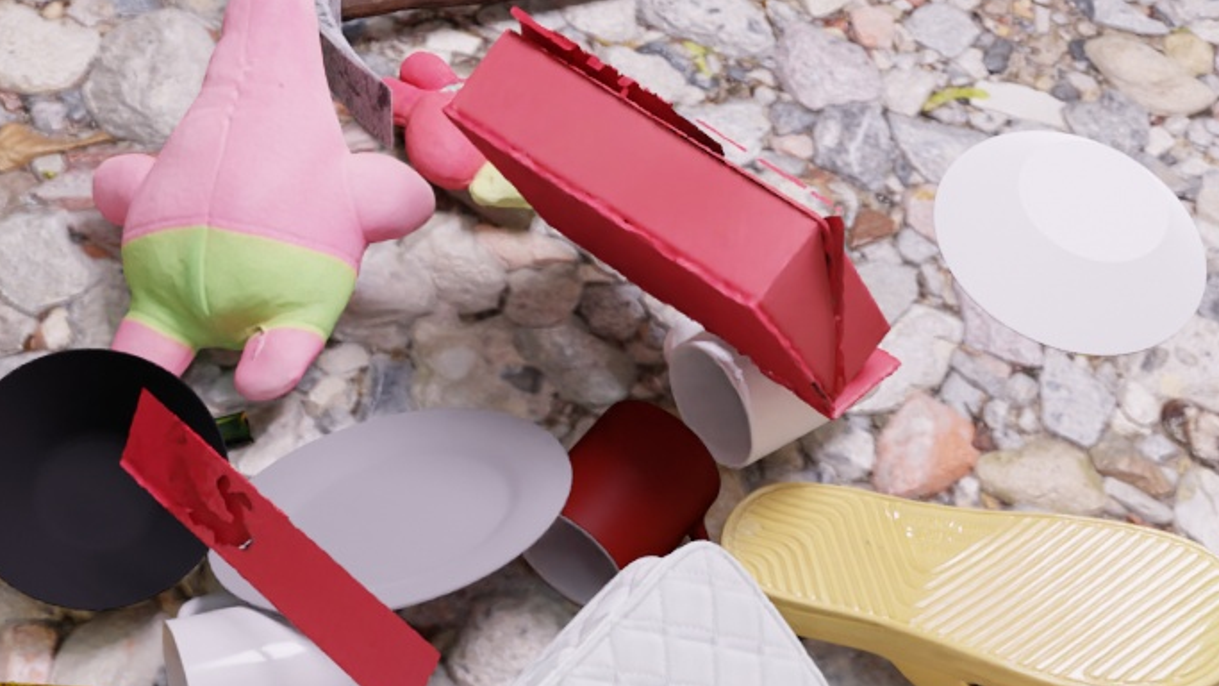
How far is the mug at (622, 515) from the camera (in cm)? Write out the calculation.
Opposite edges: (694, 433), (545, 581)
Real span ≈ 10.6 cm
Apparent span = √((694 - 545)² + (581 - 433)²) = 210 px
Focal length ≈ 1640 px
Depth = focal length × real span / apparent span = 1640 × 10.6 / 210 = 82.8 cm
